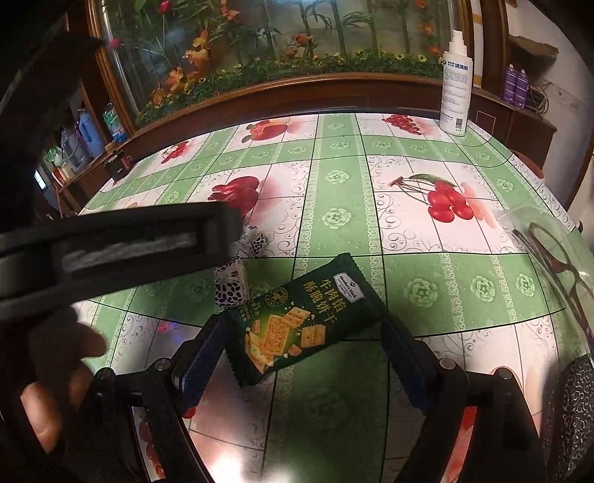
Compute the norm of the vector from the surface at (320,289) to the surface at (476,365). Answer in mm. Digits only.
106

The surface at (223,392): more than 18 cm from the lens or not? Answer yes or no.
No

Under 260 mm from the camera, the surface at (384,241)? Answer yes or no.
Yes

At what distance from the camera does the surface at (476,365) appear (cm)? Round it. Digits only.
9

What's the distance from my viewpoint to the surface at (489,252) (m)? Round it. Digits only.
0.13

